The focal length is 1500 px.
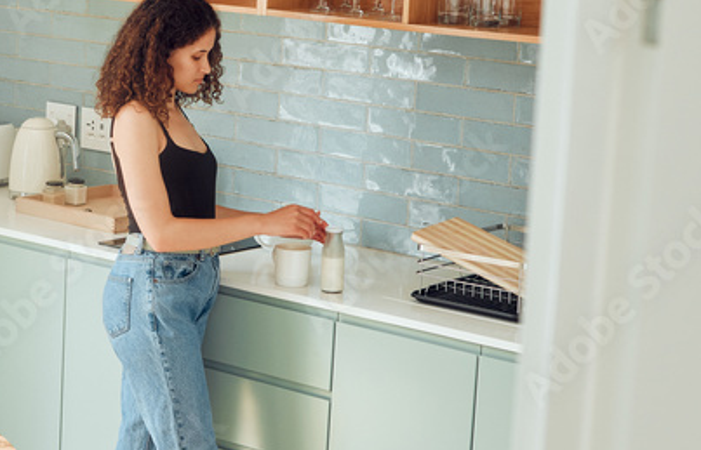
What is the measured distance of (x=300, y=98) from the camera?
13.4 feet

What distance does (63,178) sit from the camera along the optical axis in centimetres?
446

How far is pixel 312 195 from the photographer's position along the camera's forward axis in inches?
162

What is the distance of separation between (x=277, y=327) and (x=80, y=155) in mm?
1333

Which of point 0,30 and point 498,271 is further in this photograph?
point 0,30

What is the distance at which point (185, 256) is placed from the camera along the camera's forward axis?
3.39 meters

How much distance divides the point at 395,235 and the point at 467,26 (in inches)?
24.6

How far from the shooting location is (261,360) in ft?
11.6

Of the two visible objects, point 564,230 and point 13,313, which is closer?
point 564,230

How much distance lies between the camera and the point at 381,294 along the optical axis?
353 centimetres

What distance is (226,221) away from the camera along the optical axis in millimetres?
3381

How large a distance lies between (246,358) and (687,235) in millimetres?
2699

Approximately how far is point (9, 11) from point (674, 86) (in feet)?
13.2

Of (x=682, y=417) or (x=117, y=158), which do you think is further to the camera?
(x=117, y=158)

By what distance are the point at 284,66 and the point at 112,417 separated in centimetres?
107

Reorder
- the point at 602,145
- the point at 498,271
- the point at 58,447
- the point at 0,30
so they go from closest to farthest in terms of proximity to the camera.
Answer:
the point at 602,145 → the point at 498,271 → the point at 58,447 → the point at 0,30

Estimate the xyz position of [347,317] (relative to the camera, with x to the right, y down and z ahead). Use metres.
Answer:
(-0.01, 0.21, 3.39)

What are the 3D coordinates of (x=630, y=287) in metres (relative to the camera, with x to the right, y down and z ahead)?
(0.16, 0.04, 0.91)

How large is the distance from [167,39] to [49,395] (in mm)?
1117

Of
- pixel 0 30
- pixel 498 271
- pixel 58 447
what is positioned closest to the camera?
pixel 498 271

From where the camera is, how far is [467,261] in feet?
10.8

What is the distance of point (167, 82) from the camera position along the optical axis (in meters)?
3.36

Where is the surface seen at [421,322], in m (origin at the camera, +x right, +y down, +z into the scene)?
(0.15, 0.21, 3.28)
